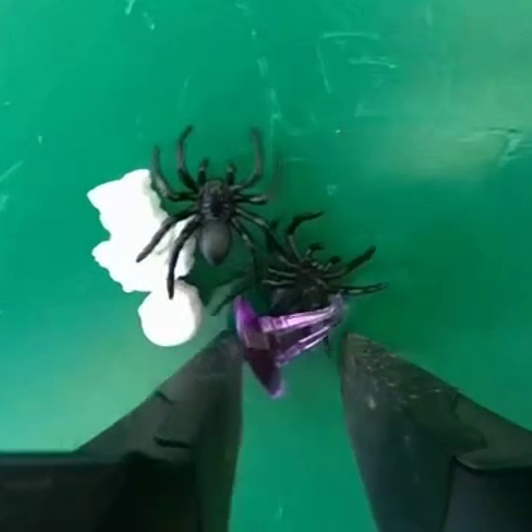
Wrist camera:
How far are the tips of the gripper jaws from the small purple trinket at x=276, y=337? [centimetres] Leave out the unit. 1.3
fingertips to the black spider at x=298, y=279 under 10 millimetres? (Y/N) N.
